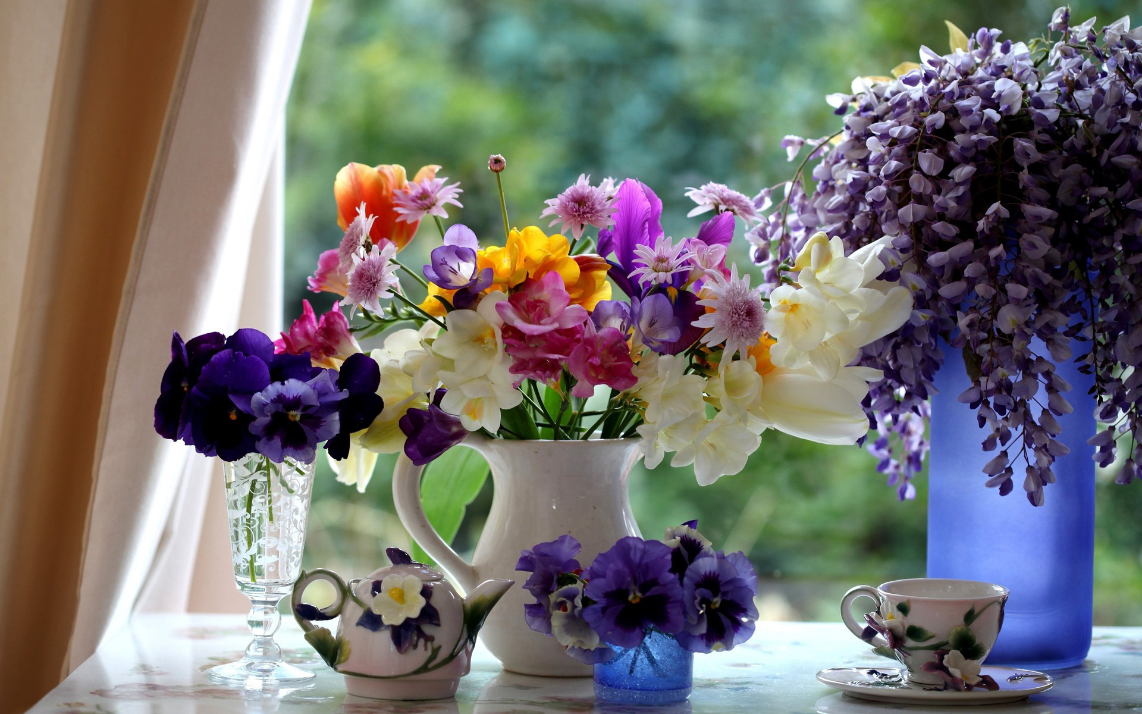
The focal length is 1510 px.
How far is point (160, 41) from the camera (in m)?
1.02
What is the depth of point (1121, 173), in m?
0.89
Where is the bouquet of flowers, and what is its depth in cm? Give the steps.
Position in the image: (589, 334)
Edges: (306, 306), (900, 325)
Apparent span = √((900 - 306)² + (325 - 306)²) = 594 px
Physical span ≈ 32.7 cm
Depth = focal length · physical span / apparent span = 1510 · 32.7 / 594 = 83.1 cm
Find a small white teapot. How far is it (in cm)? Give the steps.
Position in the image: (398, 628)
Edges: (297, 622), (477, 630)
Apparent span = √((477 - 297)² + (630 - 622)²) = 180 px
Physical span ≈ 9.9 cm
Depth = focal length · physical span / apparent span = 1510 · 9.9 / 180 = 83.0 cm
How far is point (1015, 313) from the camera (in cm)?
85.1
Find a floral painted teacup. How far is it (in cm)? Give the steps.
Position in the image: (932, 628)
Edges: (841, 608), (995, 640)
Apparent span = √((995 - 841)² + (640 - 608)²) = 157 px
Physical span ≈ 8.7 cm
Depth = focal length · physical span / apparent span = 1510 · 8.7 / 157 = 83.7 cm
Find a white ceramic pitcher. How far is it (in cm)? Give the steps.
Position in the image: (530, 521)
Edges: (482, 638), (578, 441)
Apparent span = √((578 - 482)² + (638 - 441)²) = 219 px
Physical span ≈ 12.8 cm
Depth = focal length · physical span / apparent span = 1510 · 12.8 / 219 = 88.3 cm
